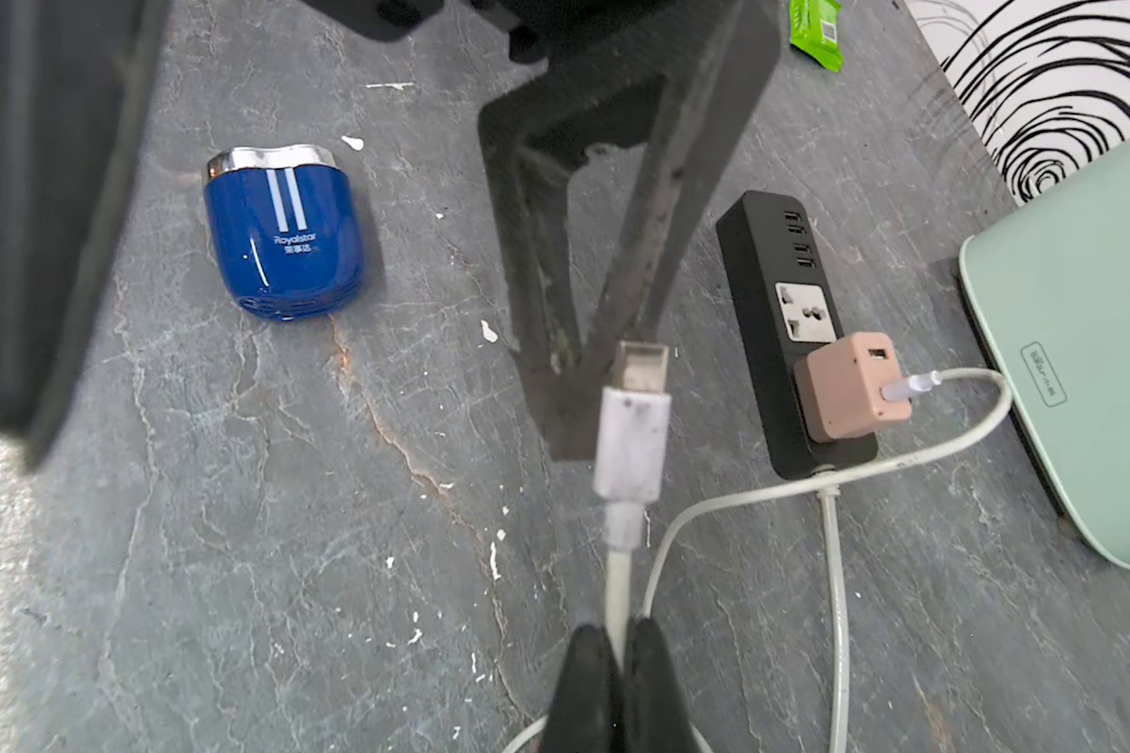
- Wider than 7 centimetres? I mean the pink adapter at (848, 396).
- no
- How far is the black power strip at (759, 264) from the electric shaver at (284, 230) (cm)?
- 24.1 centimetres
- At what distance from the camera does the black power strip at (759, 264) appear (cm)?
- 34.9 centimetres
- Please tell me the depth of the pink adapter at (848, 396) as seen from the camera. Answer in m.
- 0.285 metres
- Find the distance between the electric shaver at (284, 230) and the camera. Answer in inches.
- 9.6 inches
